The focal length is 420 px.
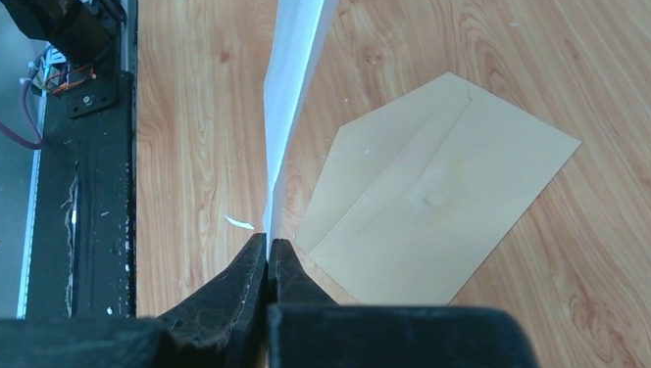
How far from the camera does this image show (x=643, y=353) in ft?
0.975

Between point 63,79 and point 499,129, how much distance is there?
1.702 ft

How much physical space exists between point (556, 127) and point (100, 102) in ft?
1.576

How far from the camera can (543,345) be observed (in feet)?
1.012

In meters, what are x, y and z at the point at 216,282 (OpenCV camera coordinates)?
(-0.027, 0.024, 0.099)

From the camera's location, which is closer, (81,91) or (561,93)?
(561,93)

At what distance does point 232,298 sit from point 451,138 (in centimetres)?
33.2

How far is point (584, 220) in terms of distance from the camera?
0.339 meters

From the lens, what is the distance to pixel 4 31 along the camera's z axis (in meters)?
0.596

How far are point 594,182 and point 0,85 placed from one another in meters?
0.706

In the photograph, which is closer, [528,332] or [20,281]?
[528,332]

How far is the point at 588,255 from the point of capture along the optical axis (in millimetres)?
328

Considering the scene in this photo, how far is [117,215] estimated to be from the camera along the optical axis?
423 mm

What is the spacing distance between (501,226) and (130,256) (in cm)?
34.2

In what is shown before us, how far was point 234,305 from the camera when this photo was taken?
8.4cm

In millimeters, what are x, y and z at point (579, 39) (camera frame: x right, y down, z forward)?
(229, -131, 404)

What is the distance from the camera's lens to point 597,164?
35.5 cm

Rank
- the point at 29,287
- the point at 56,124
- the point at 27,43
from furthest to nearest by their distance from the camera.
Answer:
the point at 27,43 > the point at 56,124 > the point at 29,287

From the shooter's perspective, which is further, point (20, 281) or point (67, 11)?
point (67, 11)

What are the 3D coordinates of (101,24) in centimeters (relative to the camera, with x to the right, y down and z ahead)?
(-28.1, -20.0, 50.6)

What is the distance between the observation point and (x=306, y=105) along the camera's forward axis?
43.5 cm

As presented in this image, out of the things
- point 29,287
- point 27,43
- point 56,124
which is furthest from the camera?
point 27,43

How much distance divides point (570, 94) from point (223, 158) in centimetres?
32.3
